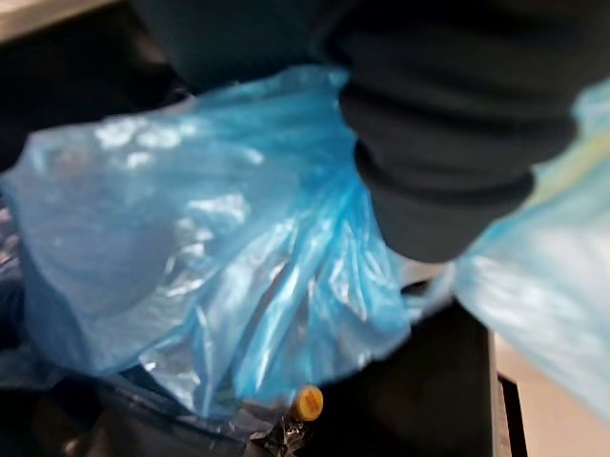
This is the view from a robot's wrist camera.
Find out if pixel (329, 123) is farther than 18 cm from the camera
No.
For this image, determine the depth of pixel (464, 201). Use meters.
I'd say 0.073 m.
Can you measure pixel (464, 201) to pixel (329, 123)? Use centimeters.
~4.4 cm
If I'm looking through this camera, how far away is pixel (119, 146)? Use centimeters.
8.6 cm or so.
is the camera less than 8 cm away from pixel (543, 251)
No.
